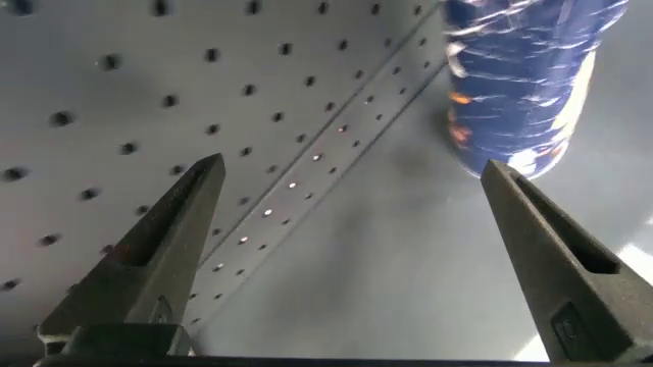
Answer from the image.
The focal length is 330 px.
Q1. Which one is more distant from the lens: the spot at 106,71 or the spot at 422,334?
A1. spot at 422,334

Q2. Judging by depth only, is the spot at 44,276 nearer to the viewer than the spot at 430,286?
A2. Yes.

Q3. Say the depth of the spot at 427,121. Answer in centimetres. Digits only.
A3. 23.5

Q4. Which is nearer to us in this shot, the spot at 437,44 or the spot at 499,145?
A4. spot at 499,145

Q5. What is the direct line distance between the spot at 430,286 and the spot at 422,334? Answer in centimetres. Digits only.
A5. 2.7

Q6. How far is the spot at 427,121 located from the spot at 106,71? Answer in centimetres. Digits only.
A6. 19.2

